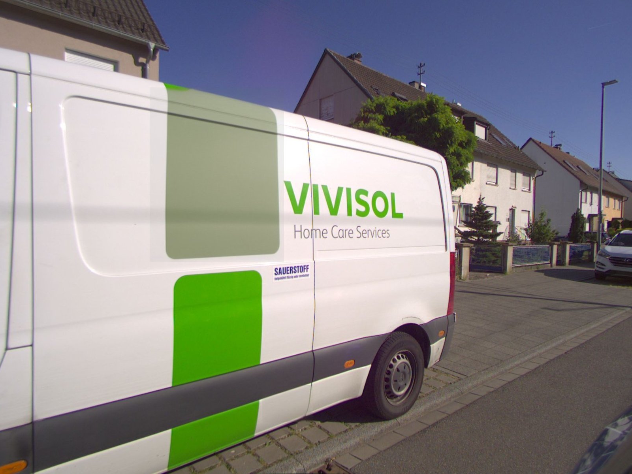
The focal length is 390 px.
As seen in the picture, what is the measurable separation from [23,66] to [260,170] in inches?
46.7

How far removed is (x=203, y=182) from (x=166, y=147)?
0.83 feet

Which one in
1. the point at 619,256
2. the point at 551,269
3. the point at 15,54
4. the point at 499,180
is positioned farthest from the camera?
the point at 499,180

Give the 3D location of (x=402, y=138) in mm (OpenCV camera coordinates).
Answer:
(734, -810, 3361)

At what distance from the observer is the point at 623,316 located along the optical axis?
7591mm

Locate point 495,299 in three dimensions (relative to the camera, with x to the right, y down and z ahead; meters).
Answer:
(3.79, 1.26, 8.42)

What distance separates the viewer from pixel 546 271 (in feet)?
44.8

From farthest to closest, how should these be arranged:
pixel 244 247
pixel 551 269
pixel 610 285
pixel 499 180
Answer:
pixel 499 180 > pixel 551 269 > pixel 610 285 > pixel 244 247

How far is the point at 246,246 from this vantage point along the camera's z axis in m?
2.27

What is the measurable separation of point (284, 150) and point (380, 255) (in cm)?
109

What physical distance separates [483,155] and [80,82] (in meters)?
25.6

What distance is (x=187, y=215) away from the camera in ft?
6.65

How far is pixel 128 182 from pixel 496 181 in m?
27.0

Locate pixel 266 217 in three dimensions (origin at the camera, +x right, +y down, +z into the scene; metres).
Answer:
(-0.30, -0.12, 2.35)

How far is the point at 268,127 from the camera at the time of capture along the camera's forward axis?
2401 millimetres

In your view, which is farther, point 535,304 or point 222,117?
point 535,304

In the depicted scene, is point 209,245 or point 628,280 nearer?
point 209,245

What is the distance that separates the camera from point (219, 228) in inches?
83.7

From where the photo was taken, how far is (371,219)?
300cm

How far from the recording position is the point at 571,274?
520 inches

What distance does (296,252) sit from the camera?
2.53 meters

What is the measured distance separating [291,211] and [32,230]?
1.38 meters

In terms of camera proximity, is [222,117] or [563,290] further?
[563,290]
